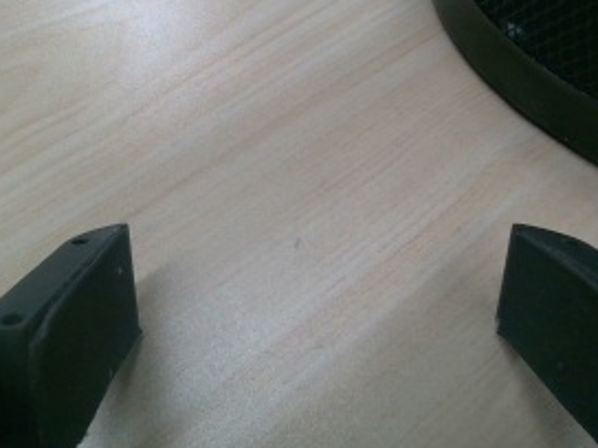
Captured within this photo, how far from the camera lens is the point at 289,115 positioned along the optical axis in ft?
0.44

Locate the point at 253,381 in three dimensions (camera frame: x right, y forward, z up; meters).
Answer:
(-0.010, 0.100, -0.033)

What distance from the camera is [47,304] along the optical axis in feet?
0.20

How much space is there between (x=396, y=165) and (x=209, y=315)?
62mm

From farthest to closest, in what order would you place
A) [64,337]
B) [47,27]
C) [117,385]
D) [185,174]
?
[47,27] → [185,174] → [117,385] → [64,337]

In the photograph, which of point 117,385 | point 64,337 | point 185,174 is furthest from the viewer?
point 185,174

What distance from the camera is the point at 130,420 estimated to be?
95mm

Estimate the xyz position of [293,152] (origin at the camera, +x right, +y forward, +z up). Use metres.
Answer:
(-0.002, 0.128, 0.019)

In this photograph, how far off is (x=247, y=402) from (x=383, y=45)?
0.367 feet

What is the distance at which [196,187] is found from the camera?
0.12 m

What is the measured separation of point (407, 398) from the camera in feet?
0.33

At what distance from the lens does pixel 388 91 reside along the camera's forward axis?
140mm

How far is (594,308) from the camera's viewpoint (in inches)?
2.83

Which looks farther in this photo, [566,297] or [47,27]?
[47,27]

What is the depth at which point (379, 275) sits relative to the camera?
11.4cm

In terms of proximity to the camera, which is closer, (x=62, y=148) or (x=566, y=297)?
(x=566, y=297)

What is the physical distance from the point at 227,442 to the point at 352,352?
0.105 feet

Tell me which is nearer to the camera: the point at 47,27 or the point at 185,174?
the point at 185,174

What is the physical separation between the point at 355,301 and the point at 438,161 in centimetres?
4.7

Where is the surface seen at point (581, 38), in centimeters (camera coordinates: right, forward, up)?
(6.8, 11.9, 4.5)

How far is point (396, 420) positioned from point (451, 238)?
0.05 meters

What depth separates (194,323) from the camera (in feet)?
0.35
